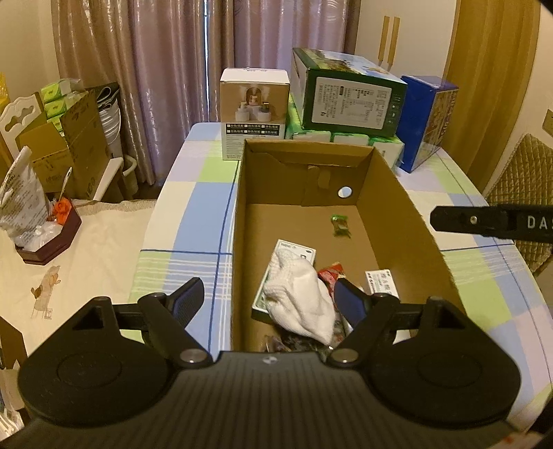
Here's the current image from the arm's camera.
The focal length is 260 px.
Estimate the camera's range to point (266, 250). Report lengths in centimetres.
About 38.8 centimetres.
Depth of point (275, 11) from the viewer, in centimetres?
About 103.6 centimetres.
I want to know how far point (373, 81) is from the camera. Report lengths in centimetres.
About 40.2 centimetres.
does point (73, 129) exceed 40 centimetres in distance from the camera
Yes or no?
Yes.
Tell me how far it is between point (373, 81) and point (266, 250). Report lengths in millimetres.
About 363 millimetres.
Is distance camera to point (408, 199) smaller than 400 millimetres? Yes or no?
Yes.
